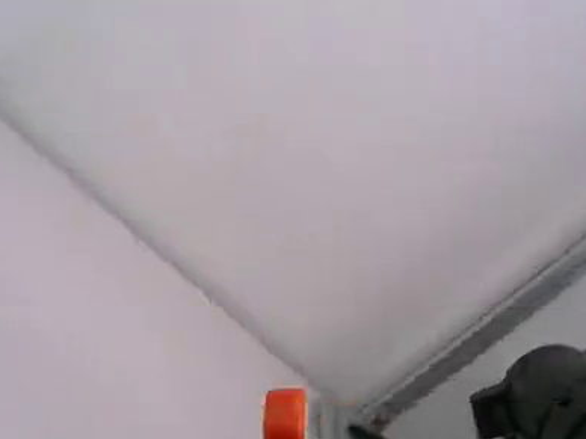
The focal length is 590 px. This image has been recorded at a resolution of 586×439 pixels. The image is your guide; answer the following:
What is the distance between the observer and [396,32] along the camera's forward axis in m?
0.82

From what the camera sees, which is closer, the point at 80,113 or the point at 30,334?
the point at 30,334

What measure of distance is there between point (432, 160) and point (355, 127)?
0.409 ft

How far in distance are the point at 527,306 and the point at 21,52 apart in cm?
83.8

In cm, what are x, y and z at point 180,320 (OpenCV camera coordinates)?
(-16.3, 14.7, 84.8)

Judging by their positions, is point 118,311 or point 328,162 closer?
point 118,311

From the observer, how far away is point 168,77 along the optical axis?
86.1 centimetres

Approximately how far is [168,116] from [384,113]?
0.32 meters

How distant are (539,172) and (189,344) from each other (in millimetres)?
569

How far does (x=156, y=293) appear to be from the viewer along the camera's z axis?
85.4 cm

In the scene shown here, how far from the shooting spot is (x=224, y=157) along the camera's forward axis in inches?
35.17

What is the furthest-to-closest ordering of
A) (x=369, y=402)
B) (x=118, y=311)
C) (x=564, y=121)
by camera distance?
(x=369, y=402) > (x=564, y=121) > (x=118, y=311)

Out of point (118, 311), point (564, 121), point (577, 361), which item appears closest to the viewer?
point (577, 361)

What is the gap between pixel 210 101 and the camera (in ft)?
2.85

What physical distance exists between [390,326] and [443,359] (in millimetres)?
100

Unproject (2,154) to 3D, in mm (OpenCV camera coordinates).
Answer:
(-399, -88, 817)

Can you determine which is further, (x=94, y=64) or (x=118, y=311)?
(x=94, y=64)

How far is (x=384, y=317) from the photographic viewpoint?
3.157 ft

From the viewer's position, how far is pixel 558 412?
0.841 feet

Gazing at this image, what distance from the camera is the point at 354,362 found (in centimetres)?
99.0

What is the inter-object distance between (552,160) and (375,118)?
268mm

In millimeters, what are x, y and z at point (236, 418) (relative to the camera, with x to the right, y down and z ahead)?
(-76, 268, 774)

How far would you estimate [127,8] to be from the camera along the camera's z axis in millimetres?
834
